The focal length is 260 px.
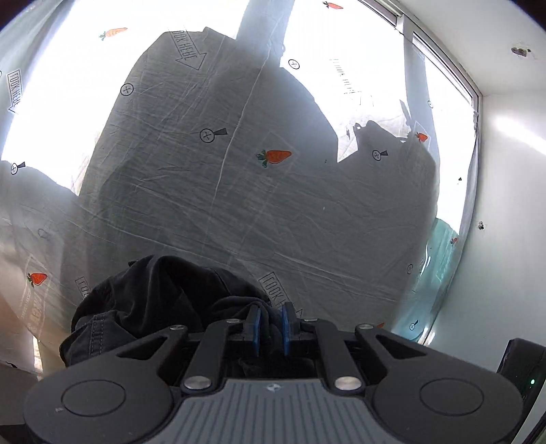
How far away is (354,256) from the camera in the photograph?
21.42 inches

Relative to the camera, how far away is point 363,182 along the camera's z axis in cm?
53.1

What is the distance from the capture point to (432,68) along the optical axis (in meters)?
0.55

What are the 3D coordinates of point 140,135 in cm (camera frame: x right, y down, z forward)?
(-23.6, -19.7, 37.6)

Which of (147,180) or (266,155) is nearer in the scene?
(147,180)

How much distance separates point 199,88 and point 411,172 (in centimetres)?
52.5

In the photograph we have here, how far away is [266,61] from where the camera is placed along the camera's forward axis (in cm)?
42.0

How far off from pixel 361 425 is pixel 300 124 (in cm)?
51.7

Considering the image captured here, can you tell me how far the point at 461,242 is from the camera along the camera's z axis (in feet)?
2.66

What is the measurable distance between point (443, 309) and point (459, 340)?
6.38 inches

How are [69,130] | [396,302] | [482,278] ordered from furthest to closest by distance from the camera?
[482,278] → [396,302] → [69,130]

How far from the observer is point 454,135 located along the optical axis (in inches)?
24.35

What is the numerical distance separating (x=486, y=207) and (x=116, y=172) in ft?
4.12

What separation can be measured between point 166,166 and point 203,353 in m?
0.41

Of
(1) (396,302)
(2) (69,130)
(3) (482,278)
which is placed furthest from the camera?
(3) (482,278)

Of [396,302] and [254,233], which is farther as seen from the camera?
[396,302]

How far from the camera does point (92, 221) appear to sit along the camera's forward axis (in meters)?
0.38

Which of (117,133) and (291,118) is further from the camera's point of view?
(291,118)

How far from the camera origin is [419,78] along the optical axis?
0.54 meters

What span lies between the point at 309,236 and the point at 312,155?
0.17m

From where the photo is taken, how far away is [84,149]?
350 mm

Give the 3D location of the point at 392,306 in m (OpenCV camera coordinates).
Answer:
(0.312, 0.159, 0.594)

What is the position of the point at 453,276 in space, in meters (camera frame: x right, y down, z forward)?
(0.737, 0.126, 0.841)
